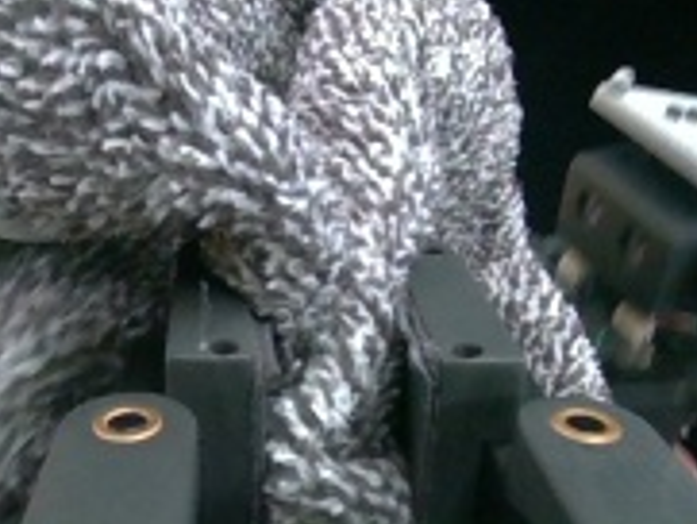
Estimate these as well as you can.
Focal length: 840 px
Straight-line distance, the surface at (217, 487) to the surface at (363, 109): 5 cm.
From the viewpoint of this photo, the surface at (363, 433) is 9 cm away.
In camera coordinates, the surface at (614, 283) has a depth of 22 cm.
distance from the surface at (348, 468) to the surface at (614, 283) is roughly 15 cm
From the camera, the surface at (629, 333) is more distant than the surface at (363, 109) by 12 cm.
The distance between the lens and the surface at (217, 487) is 8 cm.
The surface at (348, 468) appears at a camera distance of 9 cm.
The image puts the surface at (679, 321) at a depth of 22 cm.
